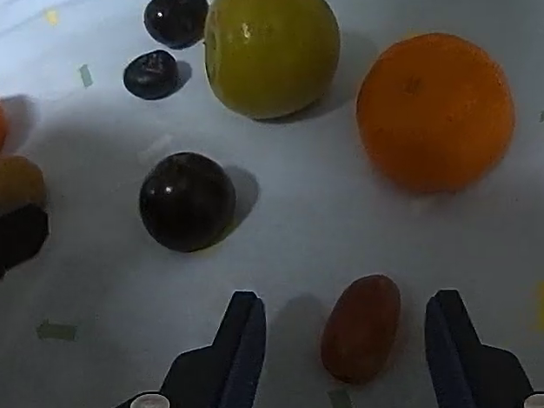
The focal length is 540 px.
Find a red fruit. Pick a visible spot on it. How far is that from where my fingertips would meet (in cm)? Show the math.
Where the fingertips would meet: at (349, 307), depth ≈ 12.9 cm
Red fruit: at (361, 328), depth ≈ 12.5 cm
Forward = object depth − fingertip depth = 12.5 − 12.9 = -0.4 cm
Right of the fingertips ≈ 0.3 cm
Down from the fingertips ≈ 0.4 cm
Distance = √(forward² + right² + down²) = √((-0.4)² + 0.3² + 0.4²) = 0.6 cm
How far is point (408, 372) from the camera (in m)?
0.125
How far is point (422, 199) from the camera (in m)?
0.158
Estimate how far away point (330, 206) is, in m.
0.160
